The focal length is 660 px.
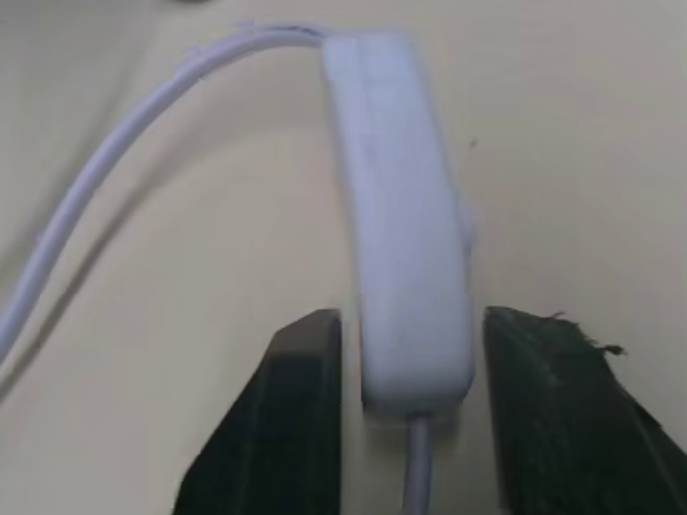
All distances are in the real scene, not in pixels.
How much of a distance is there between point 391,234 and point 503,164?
0.041 metres

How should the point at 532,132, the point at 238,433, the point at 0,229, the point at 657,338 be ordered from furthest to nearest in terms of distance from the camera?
the point at 0,229 > the point at 532,132 > the point at 657,338 > the point at 238,433

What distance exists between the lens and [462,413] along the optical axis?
9.7 centimetres

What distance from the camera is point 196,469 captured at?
69 mm

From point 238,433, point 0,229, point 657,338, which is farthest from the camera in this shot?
point 0,229

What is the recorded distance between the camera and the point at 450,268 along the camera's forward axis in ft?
0.275

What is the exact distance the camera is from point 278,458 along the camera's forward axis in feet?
0.222

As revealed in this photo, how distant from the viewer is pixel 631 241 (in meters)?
0.105

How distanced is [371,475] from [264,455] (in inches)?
1.25

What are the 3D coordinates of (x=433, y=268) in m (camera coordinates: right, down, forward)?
(0.012, 0.001, 0.084)

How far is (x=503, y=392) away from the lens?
0.289ft

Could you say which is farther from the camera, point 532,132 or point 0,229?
point 0,229

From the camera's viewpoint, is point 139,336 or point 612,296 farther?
point 139,336

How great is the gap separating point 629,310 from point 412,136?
0.043m

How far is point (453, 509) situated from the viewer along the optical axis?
0.294 ft

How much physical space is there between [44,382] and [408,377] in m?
0.077

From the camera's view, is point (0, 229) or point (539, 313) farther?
point (0, 229)

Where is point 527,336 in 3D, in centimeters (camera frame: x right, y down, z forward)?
(2.3, 1.0, 8.3)

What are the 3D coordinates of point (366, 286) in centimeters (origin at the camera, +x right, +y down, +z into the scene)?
(0.3, 0.4, 8.6)

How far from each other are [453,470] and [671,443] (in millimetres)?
34

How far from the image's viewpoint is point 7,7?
0.201 metres

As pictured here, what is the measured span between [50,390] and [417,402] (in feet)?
0.245

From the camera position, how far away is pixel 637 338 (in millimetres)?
98
